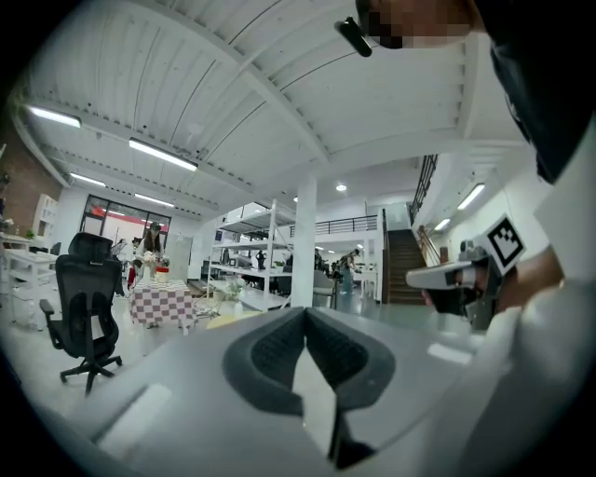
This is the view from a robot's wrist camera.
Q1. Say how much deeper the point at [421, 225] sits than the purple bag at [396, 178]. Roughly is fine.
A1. I can't tell, because I don't see any purple bag.

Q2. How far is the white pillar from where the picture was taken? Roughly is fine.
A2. Its depth is about 201 cm.

